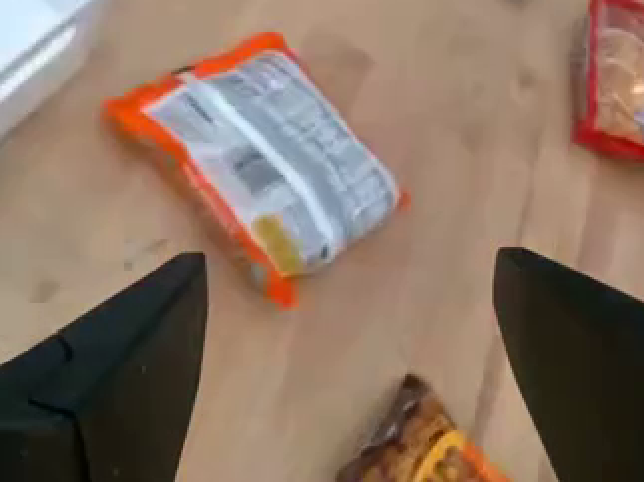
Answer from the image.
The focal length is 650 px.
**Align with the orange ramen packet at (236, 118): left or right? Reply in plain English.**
From the hand's current position, the orange ramen packet at (236, 118) is to the left.

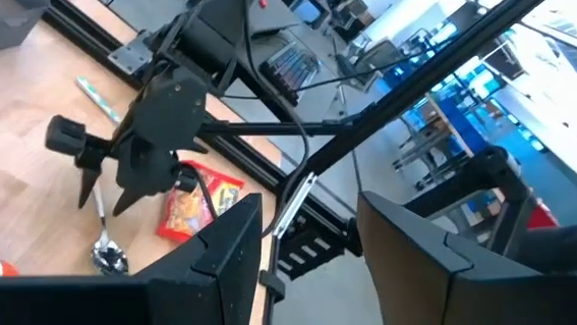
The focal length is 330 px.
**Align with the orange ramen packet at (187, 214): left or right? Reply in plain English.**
From the hand's current position, the orange ramen packet at (187, 214) is to the left.

